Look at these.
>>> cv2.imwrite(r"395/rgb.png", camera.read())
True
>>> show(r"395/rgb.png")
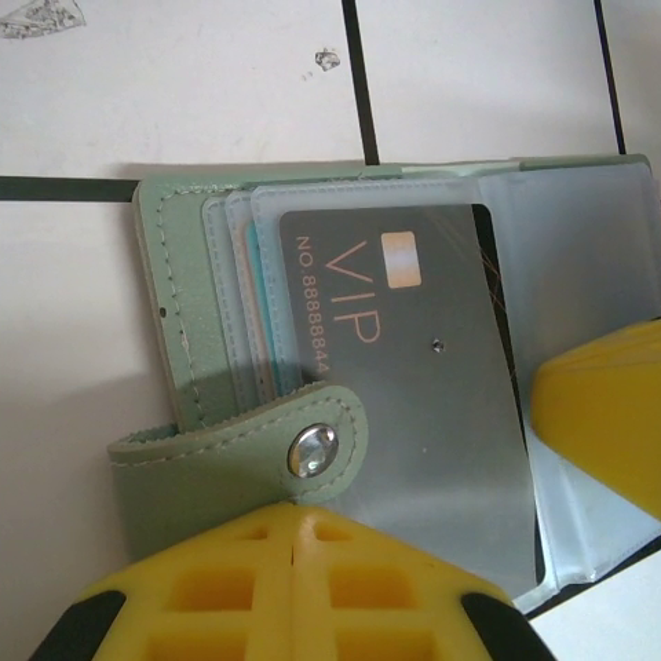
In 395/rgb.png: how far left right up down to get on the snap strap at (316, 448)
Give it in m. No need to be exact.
Right 0.00 m / up 0.02 m

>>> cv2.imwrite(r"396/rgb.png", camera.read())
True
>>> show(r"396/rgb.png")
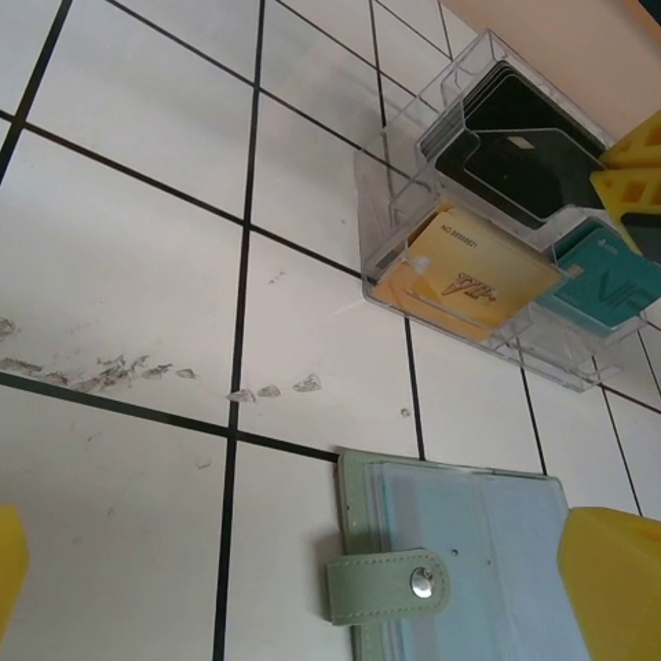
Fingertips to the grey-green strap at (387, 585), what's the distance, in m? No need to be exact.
About 0.11 m

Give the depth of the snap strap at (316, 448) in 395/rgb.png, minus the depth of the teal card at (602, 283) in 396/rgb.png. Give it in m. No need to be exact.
-0.24 m

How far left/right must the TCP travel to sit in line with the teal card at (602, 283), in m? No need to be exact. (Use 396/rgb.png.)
Right 0.19 m

